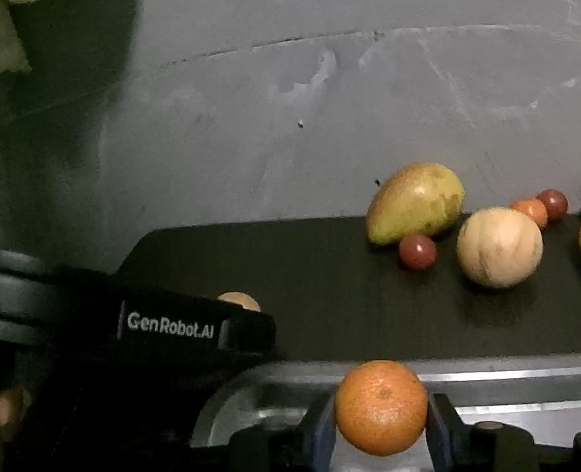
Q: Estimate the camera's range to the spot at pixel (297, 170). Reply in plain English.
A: In this image, the depth of the spot at pixel (297, 170) is roughly 14.1 inches.
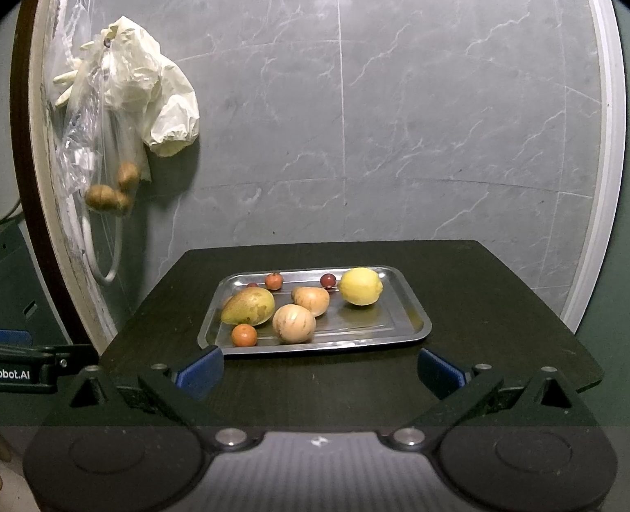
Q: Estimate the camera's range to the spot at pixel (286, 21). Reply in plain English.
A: In this image, the depth of the spot at pixel (286, 21) is roughly 18.1 inches.
